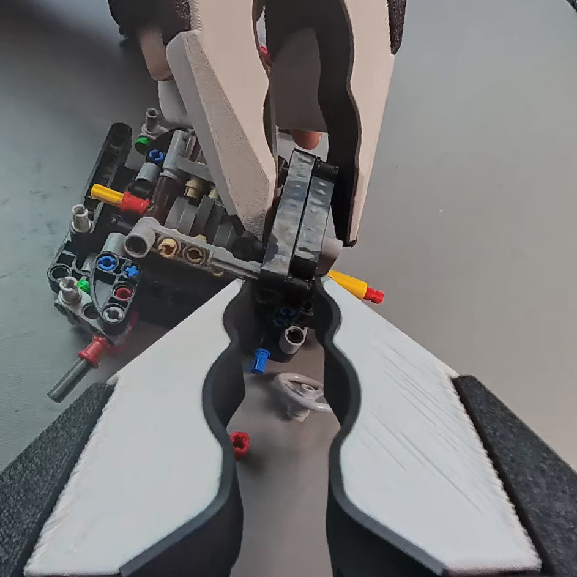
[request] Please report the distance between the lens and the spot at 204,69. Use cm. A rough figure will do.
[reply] 14 cm.
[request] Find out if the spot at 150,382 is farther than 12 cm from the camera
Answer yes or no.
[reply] No.
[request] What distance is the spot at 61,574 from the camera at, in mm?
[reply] 60 mm.
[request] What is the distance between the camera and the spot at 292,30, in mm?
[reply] 188 mm.
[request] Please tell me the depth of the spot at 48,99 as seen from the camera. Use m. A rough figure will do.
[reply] 0.22 m.
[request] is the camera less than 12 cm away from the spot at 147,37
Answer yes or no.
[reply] No.
